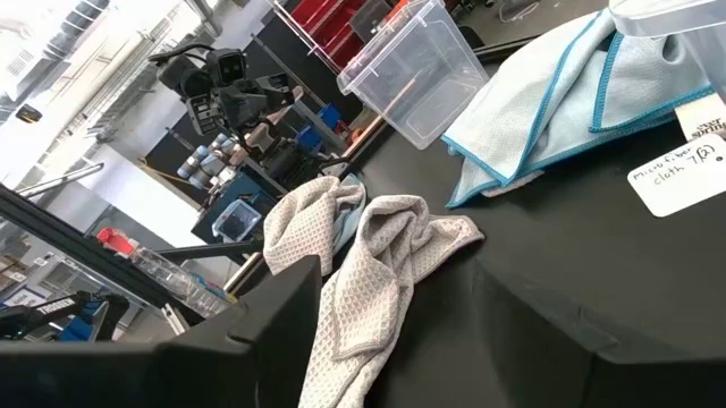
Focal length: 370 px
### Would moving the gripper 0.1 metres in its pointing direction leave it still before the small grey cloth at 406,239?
yes

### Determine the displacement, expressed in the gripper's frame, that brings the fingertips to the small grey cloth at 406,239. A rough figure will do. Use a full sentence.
The hand-frame displacement from the fingertips to the small grey cloth at 406,239 is 3 centimetres to the right, 11 centimetres down and 24 centimetres forward.

